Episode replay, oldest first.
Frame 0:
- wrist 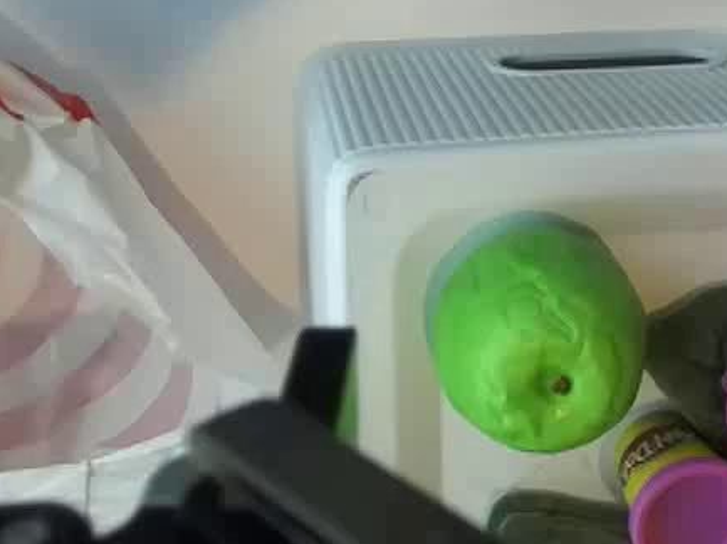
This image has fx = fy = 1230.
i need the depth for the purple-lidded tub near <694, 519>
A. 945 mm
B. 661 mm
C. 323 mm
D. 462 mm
D
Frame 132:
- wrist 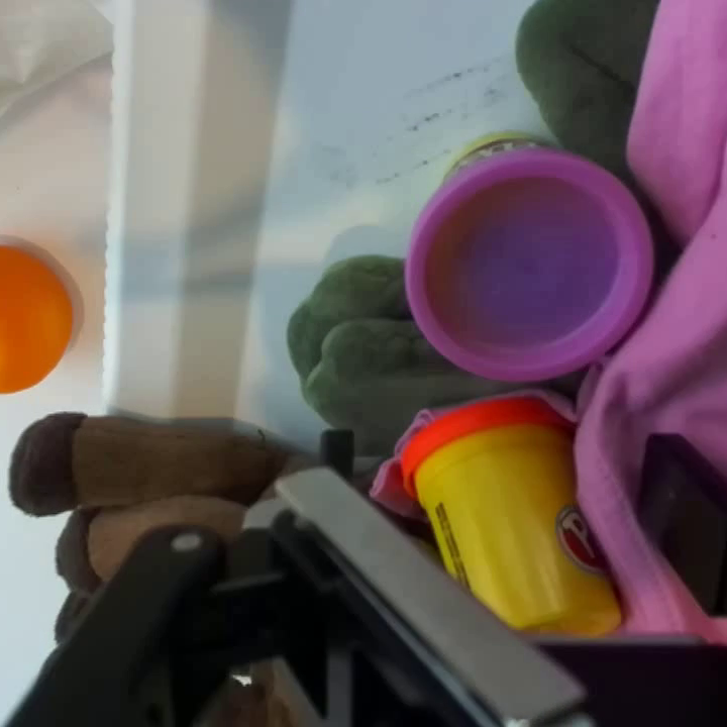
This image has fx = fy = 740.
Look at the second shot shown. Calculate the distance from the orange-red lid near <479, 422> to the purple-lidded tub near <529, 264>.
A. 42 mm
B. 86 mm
A
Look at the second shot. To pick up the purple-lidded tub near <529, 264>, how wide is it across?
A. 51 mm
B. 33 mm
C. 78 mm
A
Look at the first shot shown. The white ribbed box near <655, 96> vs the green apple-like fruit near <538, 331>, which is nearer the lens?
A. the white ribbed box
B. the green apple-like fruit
B
